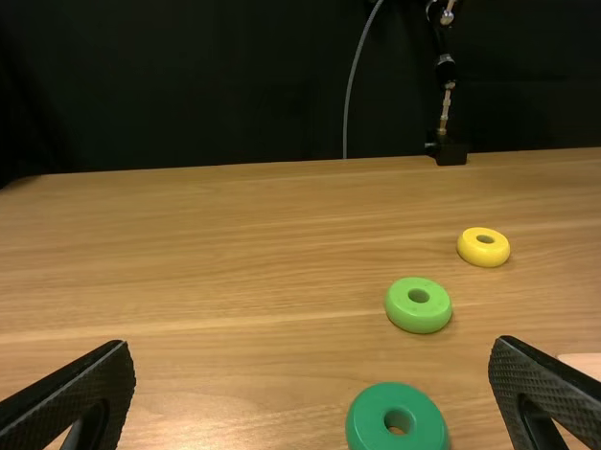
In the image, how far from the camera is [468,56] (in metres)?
0.634

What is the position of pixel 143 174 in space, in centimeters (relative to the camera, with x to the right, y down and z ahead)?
(-24.5, -7.9, 58.7)

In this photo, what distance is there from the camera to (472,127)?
69.2cm

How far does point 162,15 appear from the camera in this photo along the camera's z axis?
57.2cm

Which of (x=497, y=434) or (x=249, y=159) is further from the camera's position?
(x=249, y=159)

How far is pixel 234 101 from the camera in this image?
2.103ft

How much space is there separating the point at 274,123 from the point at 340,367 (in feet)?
1.619

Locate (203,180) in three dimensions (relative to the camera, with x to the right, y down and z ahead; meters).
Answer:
(-0.143, -0.066, 0.557)

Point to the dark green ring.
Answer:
(364, 425)

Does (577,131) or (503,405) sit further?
(577,131)

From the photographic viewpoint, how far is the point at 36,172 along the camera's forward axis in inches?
25.12

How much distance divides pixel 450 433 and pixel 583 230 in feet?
1.042

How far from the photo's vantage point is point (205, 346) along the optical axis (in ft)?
0.940

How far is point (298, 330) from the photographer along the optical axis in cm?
29.7

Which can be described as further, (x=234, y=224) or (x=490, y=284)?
(x=234, y=224)

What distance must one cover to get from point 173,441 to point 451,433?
0.546ft

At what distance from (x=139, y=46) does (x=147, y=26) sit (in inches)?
1.30

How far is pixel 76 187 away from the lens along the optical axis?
552mm
